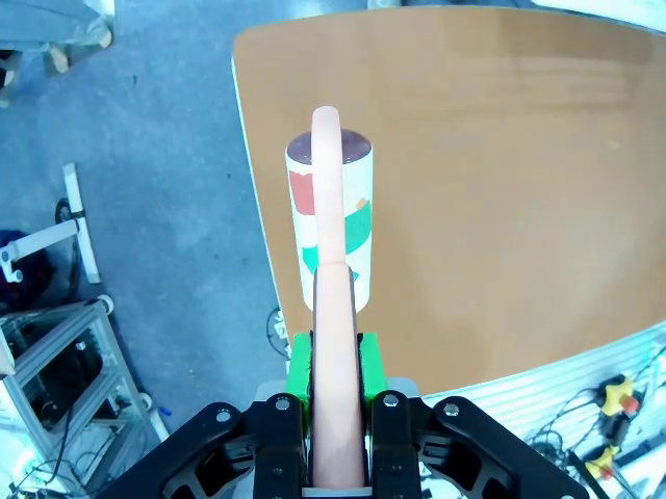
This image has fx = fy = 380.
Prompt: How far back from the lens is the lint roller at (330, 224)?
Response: 0.144m from the camera.

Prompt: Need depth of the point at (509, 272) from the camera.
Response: It's about 0.535m away.

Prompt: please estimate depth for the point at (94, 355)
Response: Close to 1.272m.

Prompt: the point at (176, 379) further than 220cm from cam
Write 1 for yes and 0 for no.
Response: 0

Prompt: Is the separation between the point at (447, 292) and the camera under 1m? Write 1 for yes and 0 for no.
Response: 1

